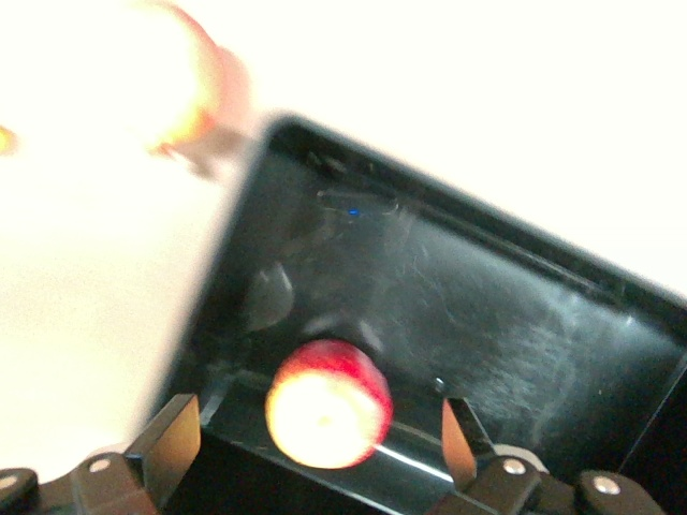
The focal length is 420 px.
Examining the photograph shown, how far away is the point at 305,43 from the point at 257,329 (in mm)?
195

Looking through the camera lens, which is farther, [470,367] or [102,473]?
[470,367]

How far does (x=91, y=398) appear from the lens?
12.42 inches

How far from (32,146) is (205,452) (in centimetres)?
24.6

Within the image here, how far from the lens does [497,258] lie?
10.97 inches

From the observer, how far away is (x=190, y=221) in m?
0.289

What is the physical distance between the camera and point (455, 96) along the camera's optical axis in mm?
266

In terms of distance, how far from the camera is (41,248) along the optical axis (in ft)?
0.978

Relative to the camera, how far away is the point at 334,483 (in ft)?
1.023

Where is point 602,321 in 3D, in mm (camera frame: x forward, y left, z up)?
(281, -174, -40)

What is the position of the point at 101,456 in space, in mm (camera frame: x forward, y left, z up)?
(106, 63, -50)

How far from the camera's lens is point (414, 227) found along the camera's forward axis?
279 millimetres

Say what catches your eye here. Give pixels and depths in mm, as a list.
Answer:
- apple (327, 403): 228 mm

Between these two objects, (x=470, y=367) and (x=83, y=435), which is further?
(x=83, y=435)

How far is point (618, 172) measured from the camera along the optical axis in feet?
0.881

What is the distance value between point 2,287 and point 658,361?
47.2 centimetres

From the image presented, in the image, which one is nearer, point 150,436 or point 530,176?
point 150,436

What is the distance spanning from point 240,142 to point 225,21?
76mm
